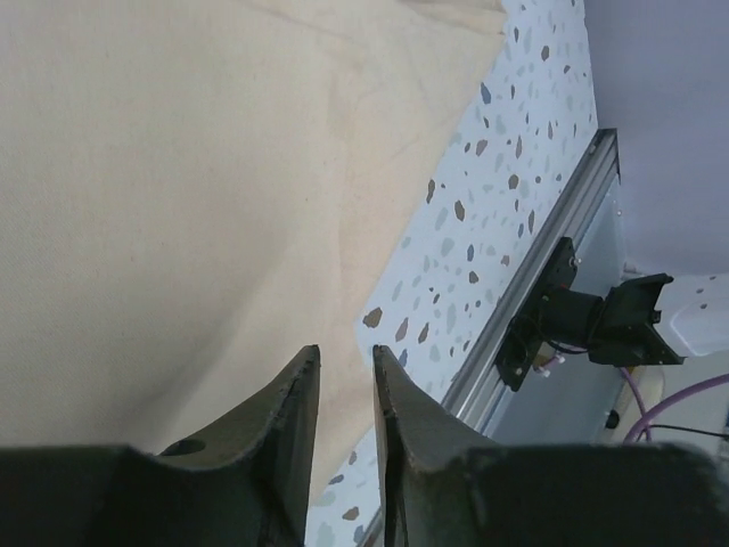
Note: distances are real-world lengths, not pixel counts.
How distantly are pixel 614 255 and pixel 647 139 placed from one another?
0.204 m

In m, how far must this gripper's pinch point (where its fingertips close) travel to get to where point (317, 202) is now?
0.082

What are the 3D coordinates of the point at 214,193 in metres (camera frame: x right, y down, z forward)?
(-0.059, -0.032, 0.166)

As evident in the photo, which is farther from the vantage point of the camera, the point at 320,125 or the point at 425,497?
the point at 320,125

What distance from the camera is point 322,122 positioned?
7.81 inches

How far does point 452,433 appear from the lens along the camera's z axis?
0.077 m

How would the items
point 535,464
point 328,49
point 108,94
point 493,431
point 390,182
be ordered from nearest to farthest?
point 535,464, point 108,94, point 328,49, point 390,182, point 493,431

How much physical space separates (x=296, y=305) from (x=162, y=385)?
6.6cm

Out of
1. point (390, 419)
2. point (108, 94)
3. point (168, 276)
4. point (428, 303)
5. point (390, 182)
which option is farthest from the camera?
point (428, 303)

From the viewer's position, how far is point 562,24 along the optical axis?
46.5 centimetres

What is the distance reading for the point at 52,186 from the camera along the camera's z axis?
0.433 feet

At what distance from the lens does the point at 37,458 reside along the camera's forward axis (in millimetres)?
33

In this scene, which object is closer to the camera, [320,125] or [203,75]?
[203,75]

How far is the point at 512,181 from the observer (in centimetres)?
44.3

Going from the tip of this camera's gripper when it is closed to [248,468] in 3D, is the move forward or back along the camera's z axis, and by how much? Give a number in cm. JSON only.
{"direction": "back", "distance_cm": 8.8}

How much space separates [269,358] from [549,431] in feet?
1.926

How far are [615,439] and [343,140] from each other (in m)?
0.953

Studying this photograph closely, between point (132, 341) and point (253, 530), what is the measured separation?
0.114m

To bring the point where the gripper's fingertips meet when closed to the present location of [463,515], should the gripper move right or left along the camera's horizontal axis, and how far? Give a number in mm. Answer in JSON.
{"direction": "right", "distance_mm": 17}

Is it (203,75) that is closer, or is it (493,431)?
(203,75)

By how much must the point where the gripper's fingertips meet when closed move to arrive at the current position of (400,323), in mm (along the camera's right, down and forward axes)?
(31, 12, 202)

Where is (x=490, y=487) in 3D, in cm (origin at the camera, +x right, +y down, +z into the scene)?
(0.9, 1.6, 3.4)

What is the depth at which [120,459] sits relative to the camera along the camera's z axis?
35 mm

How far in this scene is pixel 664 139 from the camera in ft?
1.958

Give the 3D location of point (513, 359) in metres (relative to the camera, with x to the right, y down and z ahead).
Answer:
(0.158, 0.092, 0.495)

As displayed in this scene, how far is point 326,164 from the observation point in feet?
0.670

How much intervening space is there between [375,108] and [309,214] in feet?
0.223
